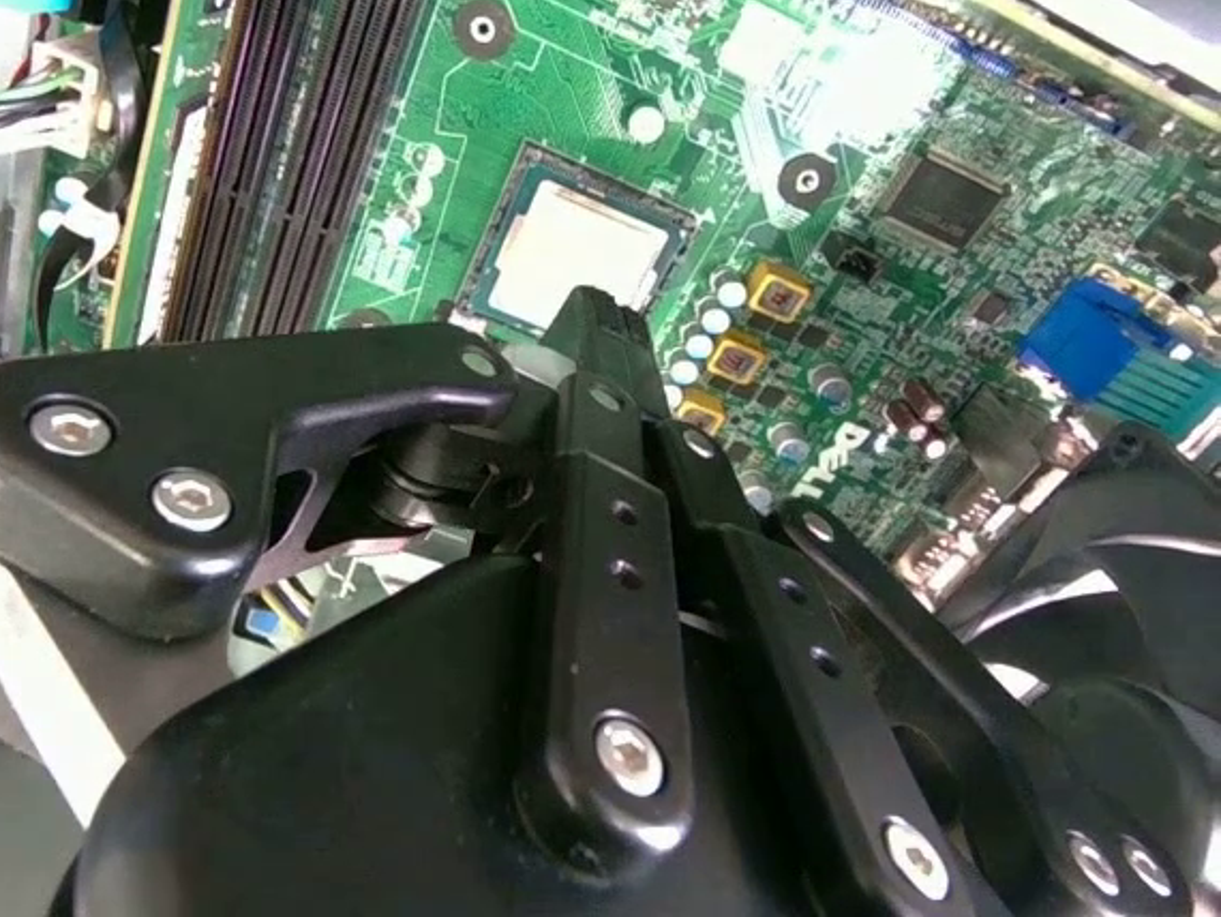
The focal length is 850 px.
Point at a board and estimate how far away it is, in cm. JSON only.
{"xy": [857, 86], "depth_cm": 17.2}
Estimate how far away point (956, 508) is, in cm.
22.1
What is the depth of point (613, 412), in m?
0.119
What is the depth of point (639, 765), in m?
0.063
